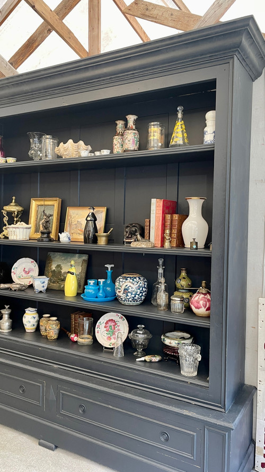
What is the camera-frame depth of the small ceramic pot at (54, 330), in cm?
240.6
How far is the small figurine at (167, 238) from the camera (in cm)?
199.0
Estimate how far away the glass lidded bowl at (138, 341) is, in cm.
216.4
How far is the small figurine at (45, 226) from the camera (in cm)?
252.3
